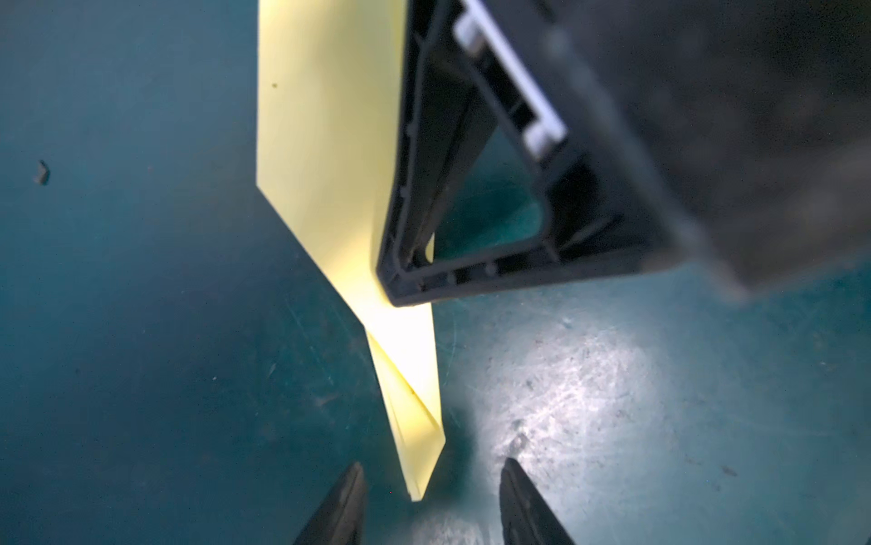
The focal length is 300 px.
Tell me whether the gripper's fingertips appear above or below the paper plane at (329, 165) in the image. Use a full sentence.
The gripper's fingertips appear below the paper plane at (329, 165) in the image.
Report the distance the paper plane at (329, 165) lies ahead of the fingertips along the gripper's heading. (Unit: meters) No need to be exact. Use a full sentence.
Ignoring sideways offset, the paper plane at (329, 165) is ahead of the fingertips along the tool axis by 0.07 m.
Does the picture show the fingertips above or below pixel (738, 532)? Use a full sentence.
In the picture, the fingertips are above pixel (738, 532).
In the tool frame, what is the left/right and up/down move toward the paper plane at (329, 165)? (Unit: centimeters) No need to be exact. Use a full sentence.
The sideways and vertical offset from the gripper's axis to the paper plane at (329, 165) is 4 cm left and 7 cm up.
